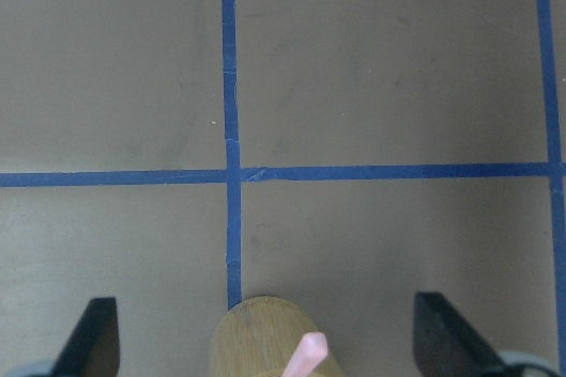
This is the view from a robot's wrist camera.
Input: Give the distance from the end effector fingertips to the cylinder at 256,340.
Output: 13.3 centimetres
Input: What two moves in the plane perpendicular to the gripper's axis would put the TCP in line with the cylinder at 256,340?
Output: right by 0.4 centimetres / down by 7.2 centimetres
